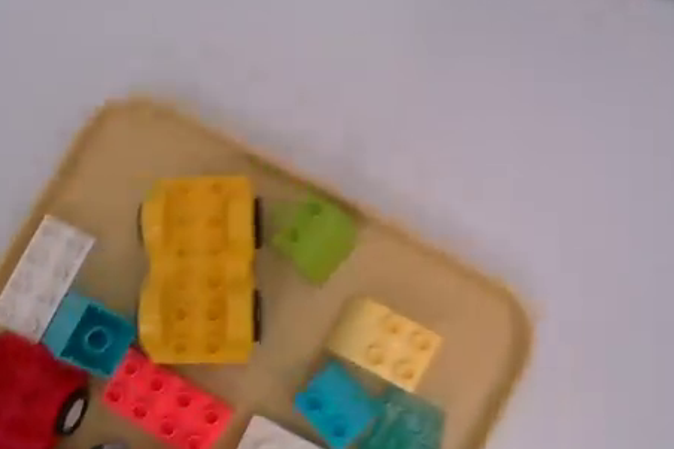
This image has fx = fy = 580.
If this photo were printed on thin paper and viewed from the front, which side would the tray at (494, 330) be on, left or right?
right
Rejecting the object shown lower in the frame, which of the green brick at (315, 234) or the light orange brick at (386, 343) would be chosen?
the green brick
